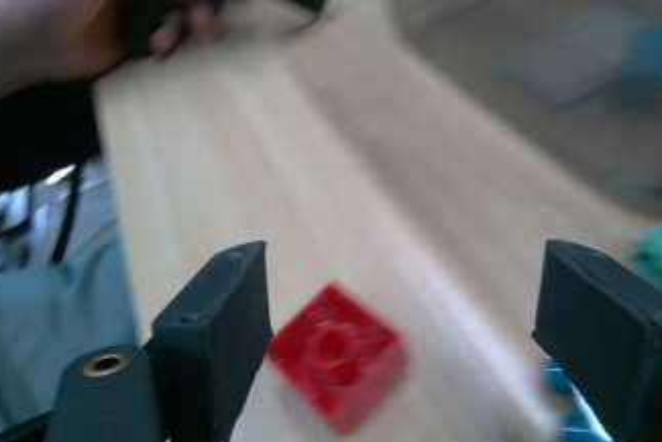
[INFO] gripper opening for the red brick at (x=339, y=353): 3.5 centimeters.
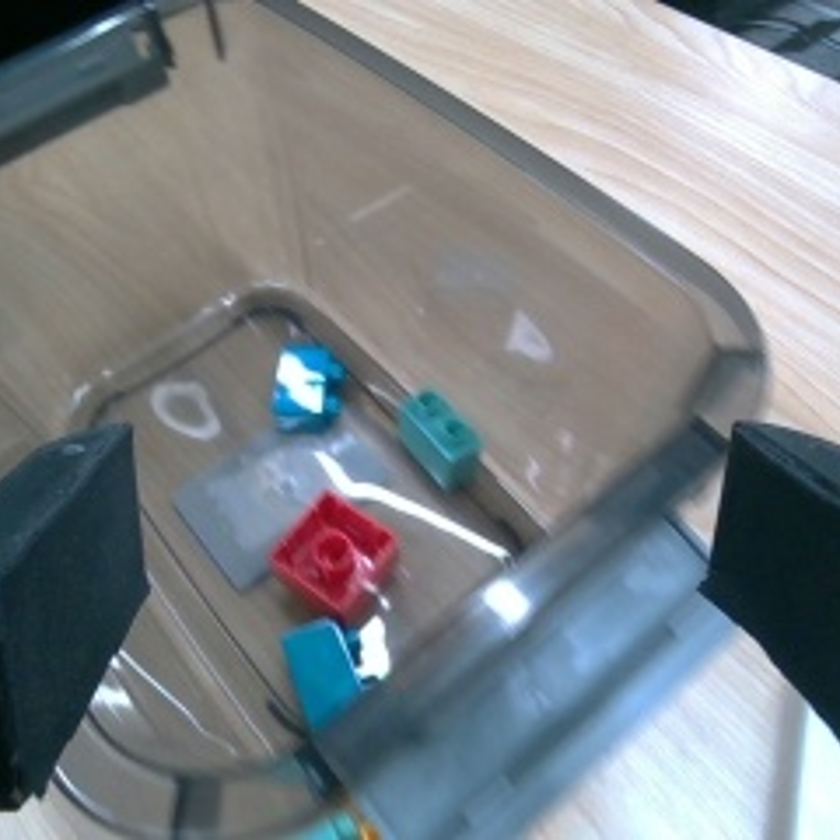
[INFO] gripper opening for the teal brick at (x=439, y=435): 2.3 centimeters.
